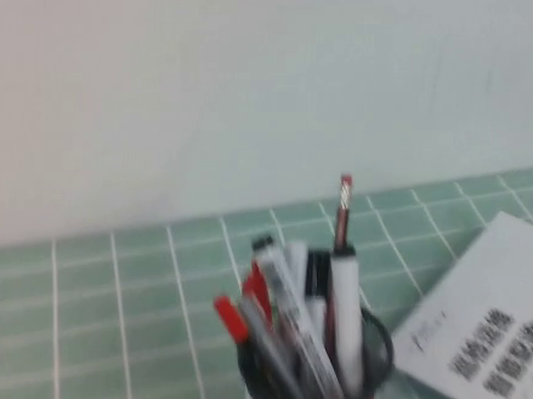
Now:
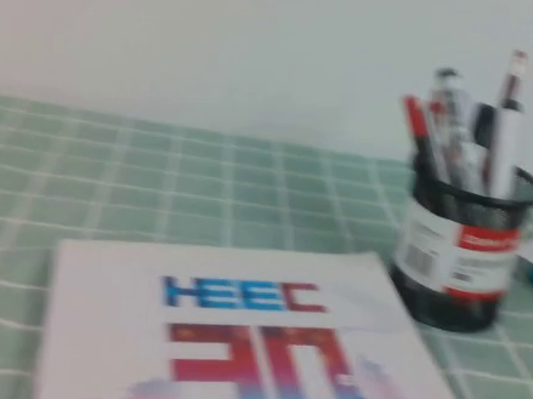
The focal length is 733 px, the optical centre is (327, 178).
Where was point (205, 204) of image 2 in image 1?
[31, 392]
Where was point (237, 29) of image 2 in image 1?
[15, 143]
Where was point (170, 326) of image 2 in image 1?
out of view
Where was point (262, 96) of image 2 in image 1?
[75, 198]
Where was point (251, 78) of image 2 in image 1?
[54, 184]
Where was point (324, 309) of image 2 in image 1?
out of view
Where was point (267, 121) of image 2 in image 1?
[91, 219]
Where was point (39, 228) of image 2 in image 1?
out of view
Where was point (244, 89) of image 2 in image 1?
[50, 197]
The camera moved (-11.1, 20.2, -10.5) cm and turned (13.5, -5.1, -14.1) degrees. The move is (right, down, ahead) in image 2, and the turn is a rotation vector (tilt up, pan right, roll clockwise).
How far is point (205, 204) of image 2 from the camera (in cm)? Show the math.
In image 1: (31, 392)
Lens distortion: small
Corrected for the turn = (31, 392) rotated by (-13.5, 5.1, 14.1) degrees = (15, 504)
Shift in y = 504 - 204 = 300 px
Pixels from centre = 504 - 178 = 326 px
Depth = (focal length * move down - pixels from centre * move ahead) / shift = (733 * 20.2 - 326 * (-10.5)) / 300 = (14806.6 - (-3423)) / 300 = 18229.6 / 300 = 60.8 cm
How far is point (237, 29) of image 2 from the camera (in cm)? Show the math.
In image 1: (15, 143)
Lens distortion: small
Corrected for the turn = (15, 143) rotated by (-13.5, 5.1, 14.1) degrees = (84, 248)
Shift in y = 248 - 29 = 219 px
Pixels from centre = 248 - 178 = 70 px
Depth = (focal length * move down - pixels from centre * move ahead) / shift = (733 * 20.2 - 70 * (-10.5)) / 219 = (14806.6 - (-735)) / 219 = 15541.6 / 219 = 71.0 cm
